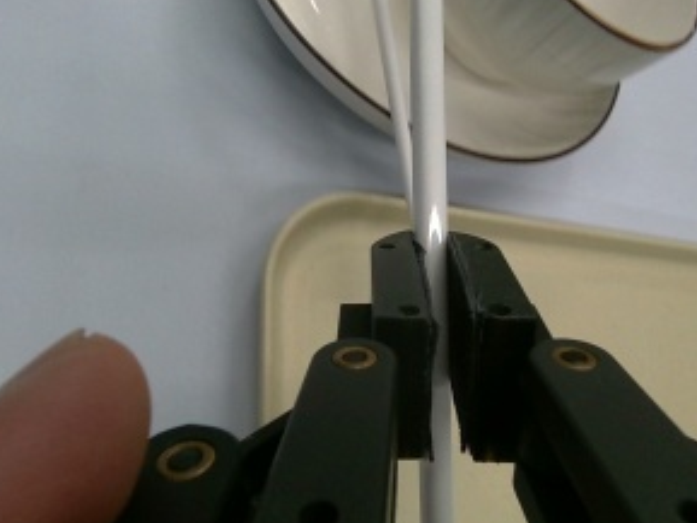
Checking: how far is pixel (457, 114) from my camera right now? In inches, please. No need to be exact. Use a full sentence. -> The estimated depth of pixel (457, 114) from the camera is 9 in.
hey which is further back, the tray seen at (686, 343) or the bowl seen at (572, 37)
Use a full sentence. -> Of the two, the tray seen at (686, 343) and the bowl seen at (572, 37), the farther is the tray.
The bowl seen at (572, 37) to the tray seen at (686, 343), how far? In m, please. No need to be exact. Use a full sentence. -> In the real scene, the bowl seen at (572, 37) and the tray seen at (686, 343) are separated by 0.16 m, point to point.
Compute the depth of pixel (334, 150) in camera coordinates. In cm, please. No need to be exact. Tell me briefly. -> Pixel (334, 150) lies at roughly 20 cm from the camera.
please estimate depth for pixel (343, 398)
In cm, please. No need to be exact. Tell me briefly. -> The camera is separated from pixel (343, 398) by 6 cm.
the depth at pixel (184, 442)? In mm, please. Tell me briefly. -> The range from the camera to pixel (184, 442) is 64 mm.
